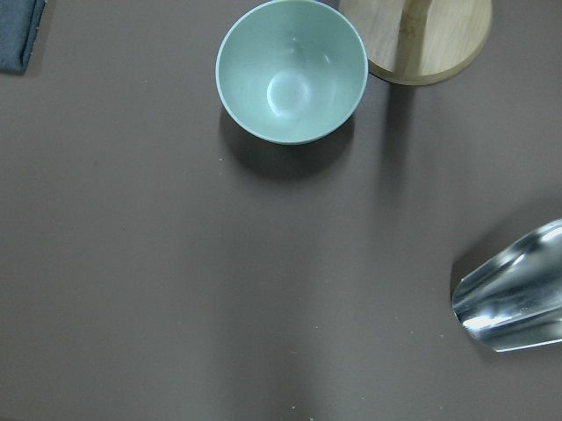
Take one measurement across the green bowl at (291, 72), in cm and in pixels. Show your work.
Actual size ≈ 13.4 cm
Edges: (216, 71), (367, 71)
Size in pixels = 367 - 216 = 151 px
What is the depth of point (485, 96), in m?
0.399
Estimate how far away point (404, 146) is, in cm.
39.9
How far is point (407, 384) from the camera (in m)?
0.373
